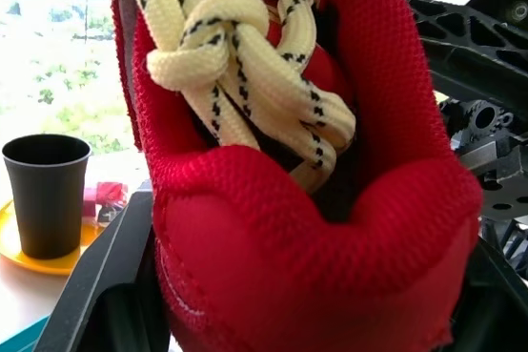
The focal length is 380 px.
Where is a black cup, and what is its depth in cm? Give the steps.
Position in the image: (59, 199)
Endpoints: (46, 134), (46, 258)
Apparent size = 258 - 134 = 124 px
Real size: about 13.6 cm
Depth = focal length * real size / apparent size = 380 * 13.6 / 124 = 41.7 cm
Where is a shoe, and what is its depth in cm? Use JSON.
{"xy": [394, 203], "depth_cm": 5.4}
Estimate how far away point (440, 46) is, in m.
0.097
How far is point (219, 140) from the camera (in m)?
0.061
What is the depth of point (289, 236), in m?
0.052
